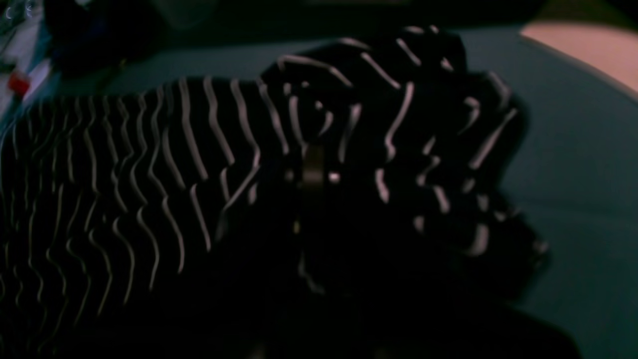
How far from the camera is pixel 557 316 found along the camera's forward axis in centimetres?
16.7

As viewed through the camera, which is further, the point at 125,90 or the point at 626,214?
the point at 125,90

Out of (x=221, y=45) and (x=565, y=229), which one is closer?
(x=565, y=229)

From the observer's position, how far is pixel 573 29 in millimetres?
223

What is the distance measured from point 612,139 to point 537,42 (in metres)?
0.10

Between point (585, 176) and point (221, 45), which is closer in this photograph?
point (585, 176)

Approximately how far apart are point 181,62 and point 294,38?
0.476 feet

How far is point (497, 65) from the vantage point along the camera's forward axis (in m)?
0.23

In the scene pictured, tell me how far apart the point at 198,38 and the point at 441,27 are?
280 millimetres

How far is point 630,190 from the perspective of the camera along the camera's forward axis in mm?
179

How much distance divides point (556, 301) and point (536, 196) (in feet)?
0.22

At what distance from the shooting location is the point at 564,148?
197 millimetres

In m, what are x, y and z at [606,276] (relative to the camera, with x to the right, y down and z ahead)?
(0.180, 0.061, 0.168)

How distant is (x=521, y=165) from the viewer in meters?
0.20

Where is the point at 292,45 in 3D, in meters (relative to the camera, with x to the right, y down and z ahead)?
(-0.029, -0.146, 0.297)

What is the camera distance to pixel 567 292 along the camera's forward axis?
17.0 centimetres

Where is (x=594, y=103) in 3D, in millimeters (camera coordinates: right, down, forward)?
(206, -57, 201)

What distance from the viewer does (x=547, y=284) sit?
17.3 cm

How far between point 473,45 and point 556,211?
0.508 ft

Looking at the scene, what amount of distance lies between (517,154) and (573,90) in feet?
0.24

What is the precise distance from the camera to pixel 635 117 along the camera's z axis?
0.629 ft
